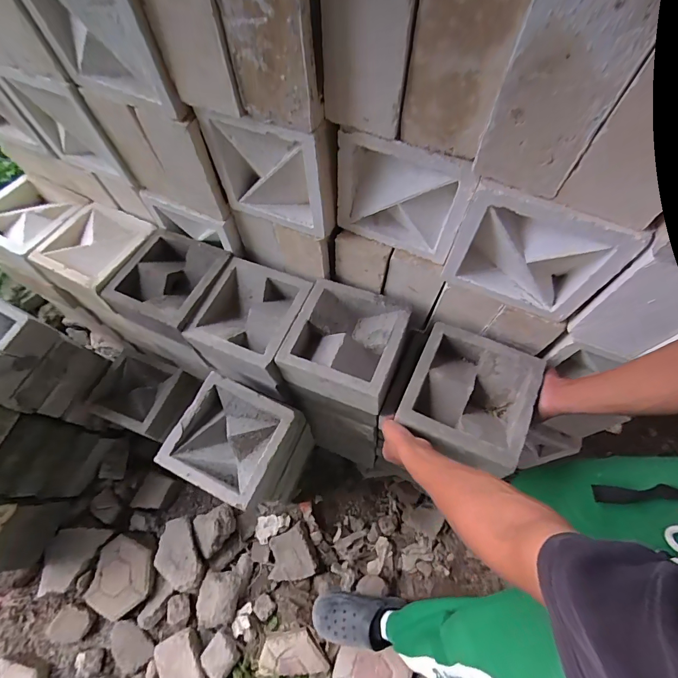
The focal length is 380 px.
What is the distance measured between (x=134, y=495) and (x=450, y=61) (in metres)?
1.397

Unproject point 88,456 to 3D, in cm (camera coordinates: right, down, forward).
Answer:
(-77.0, 36.3, 117.4)

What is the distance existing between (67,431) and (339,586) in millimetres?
906

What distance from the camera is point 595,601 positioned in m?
0.214

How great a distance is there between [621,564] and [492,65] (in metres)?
0.449

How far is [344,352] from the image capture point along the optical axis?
699mm

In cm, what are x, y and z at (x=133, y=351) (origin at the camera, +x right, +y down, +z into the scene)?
(-59.2, 3.7, 110.2)

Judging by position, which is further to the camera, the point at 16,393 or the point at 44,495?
the point at 44,495

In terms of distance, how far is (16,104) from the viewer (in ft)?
2.201

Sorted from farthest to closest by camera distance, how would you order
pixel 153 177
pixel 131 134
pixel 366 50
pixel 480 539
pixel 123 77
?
pixel 153 177 → pixel 131 134 → pixel 123 77 → pixel 366 50 → pixel 480 539

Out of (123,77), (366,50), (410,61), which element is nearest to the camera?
(410,61)

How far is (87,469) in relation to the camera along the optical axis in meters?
1.197

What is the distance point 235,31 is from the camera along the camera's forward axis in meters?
0.428

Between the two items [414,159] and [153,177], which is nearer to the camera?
[414,159]

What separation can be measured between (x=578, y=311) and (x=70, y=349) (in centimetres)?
115.3

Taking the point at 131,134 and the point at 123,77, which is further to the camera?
the point at 131,134

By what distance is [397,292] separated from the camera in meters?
0.729

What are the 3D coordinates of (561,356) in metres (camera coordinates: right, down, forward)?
(0.384, 0.030, 0.660)

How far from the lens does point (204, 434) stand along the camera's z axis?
2.519ft

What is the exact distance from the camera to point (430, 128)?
1.533 feet

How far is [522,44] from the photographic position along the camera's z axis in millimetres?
344

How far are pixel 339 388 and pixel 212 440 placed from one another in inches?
11.69

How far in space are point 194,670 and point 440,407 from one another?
1061mm
